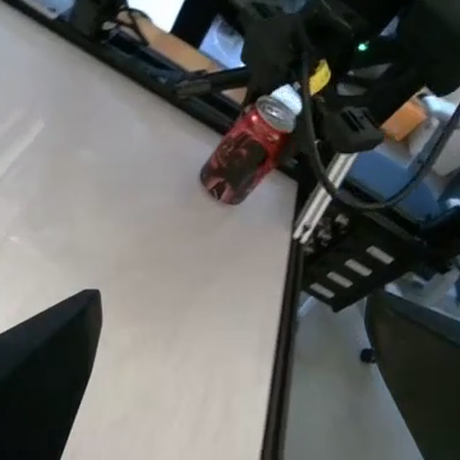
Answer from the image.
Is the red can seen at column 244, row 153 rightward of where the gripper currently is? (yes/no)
yes
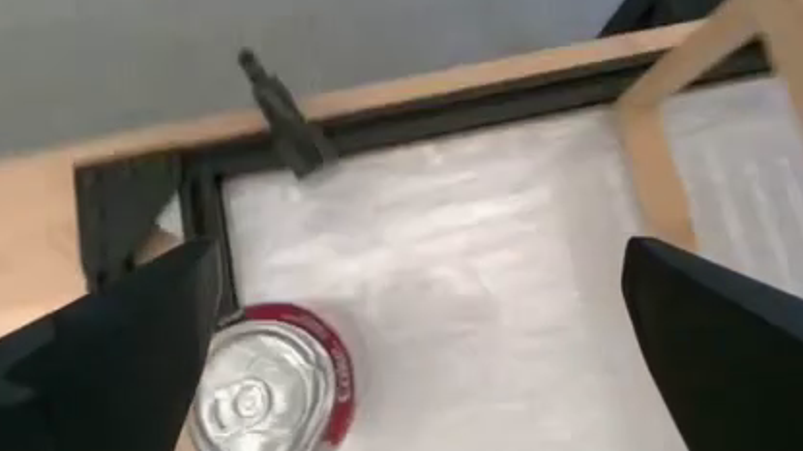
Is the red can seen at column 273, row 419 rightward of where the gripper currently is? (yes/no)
no
